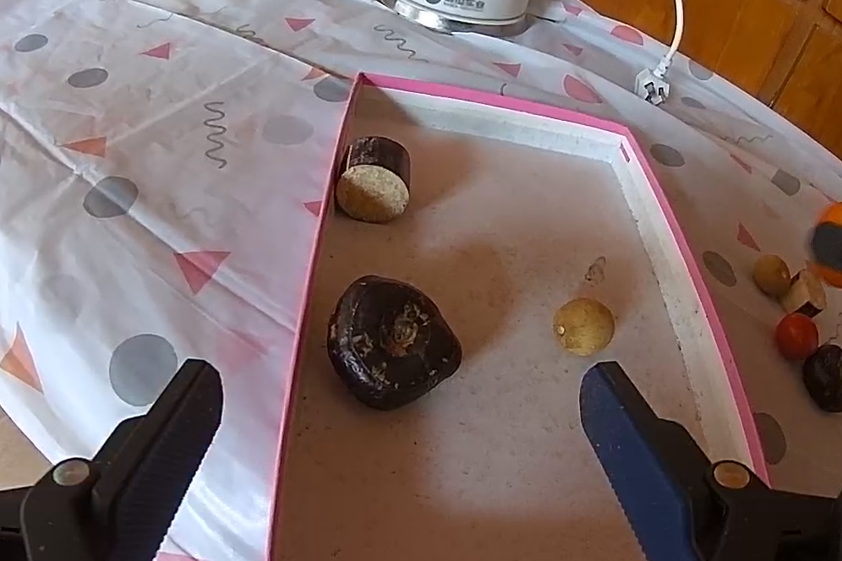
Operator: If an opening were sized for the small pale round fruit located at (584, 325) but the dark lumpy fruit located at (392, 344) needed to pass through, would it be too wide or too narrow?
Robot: too narrow
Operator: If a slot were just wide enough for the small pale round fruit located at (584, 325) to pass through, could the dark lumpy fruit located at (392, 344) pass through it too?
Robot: no
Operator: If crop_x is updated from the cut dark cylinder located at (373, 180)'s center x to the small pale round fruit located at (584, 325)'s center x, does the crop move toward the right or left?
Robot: right
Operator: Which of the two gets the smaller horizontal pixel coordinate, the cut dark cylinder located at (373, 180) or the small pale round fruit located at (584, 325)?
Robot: the cut dark cylinder
